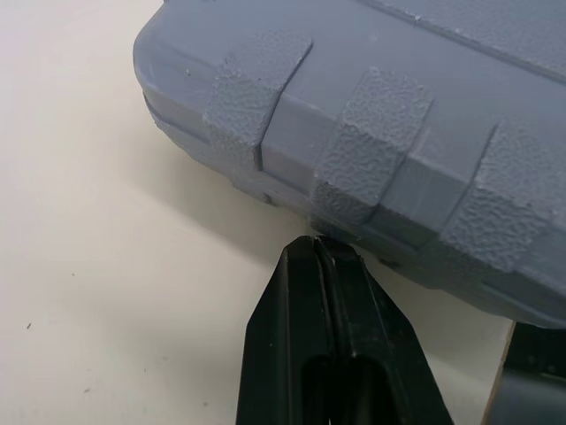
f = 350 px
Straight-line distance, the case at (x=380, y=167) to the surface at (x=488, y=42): 1.3 in.
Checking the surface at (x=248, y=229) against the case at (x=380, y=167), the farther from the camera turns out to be the surface at (x=248, y=229).
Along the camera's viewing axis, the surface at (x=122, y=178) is 4.1 in out.
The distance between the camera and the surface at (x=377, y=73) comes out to 2.4 in.
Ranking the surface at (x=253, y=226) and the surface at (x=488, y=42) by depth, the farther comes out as the surface at (x=253, y=226).
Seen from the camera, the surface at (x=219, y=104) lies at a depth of 2.5 in.
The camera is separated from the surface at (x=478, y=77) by 2.5 in.
